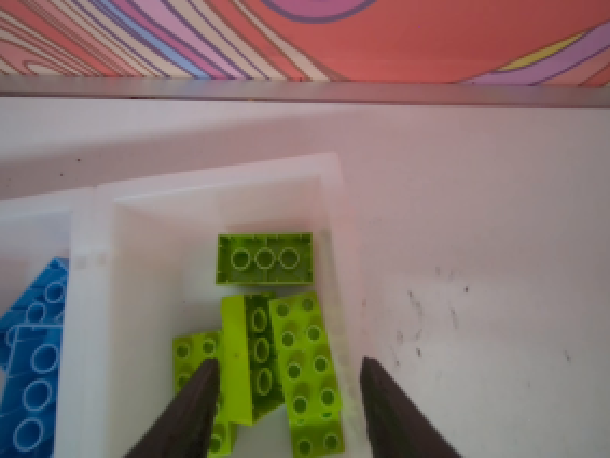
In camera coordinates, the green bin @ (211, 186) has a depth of 121 millimetres.
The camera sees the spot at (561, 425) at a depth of 178 millimetres.
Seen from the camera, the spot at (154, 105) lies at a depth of 224 millimetres.
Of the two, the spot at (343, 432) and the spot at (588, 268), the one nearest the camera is the spot at (343, 432).
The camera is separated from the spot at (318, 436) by 156 millimetres.
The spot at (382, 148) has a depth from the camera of 221 millimetres.
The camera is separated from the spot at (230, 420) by 138 millimetres.
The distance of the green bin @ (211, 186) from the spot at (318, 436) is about 150 millimetres.
